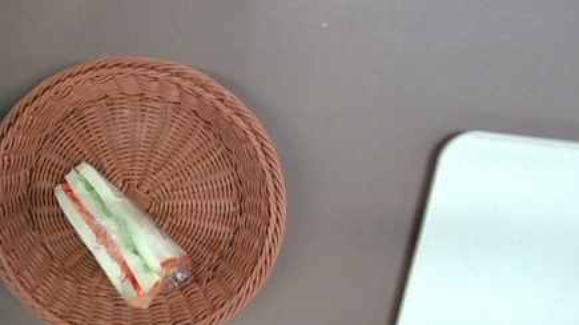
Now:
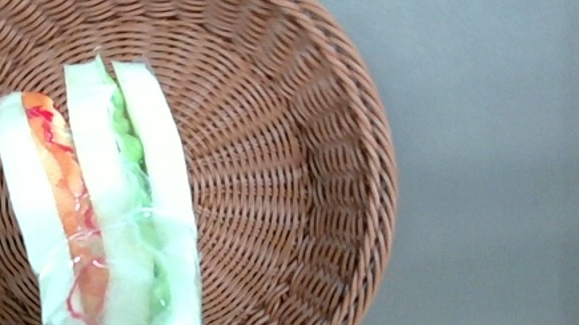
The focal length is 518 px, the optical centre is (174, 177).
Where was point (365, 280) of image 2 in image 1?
[254, 281]
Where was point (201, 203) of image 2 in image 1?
[172, 215]
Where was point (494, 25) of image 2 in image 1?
[371, 143]
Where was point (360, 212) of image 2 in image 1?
[260, 243]
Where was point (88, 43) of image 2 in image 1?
[121, 107]
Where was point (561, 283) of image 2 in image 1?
[376, 298]
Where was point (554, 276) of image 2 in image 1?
[373, 294]
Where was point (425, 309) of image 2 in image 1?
[293, 299]
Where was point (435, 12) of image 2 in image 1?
[338, 128]
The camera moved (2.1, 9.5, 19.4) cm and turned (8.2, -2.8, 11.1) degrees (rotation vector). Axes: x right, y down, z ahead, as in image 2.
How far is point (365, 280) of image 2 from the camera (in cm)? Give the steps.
In image 1: (254, 281)
Lens distortion: small
With the camera's turn undone = (254, 281) rotated by (-8.2, 2.8, -11.1) degrees = (310, 341)
Shift in y = 341 − 280 = 61 px
Pixels from centre = 341 − 177 = 164 px
Depth = (focal length × move down − pixels from centre × move ahead) ÷ shift = (518 × 9.5 − 164 × 19.4) ÷ 61 = (4921 − 3181.6) ÷ 61 = 1739.4 ÷ 61 = 28.5 cm
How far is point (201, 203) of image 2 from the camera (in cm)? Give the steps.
In image 1: (172, 215)
Lens distortion: small
With the camera's turn undone = (172, 215) rotated by (-8.2, 2.8, -11.1) degrees = (212, 288)
Shift in y = 288 − 203 = 85 px
Pixels from centre = 288 − 177 = 111 px
Depth = (focal length × move down − pixels from centre × move ahead) ÷ shift = (518 × 9.5 − 111 × 19.4) ÷ 85 = (4921 − 2153.4) ÷ 85 = 2767.6 ÷ 85 = 32.6 cm
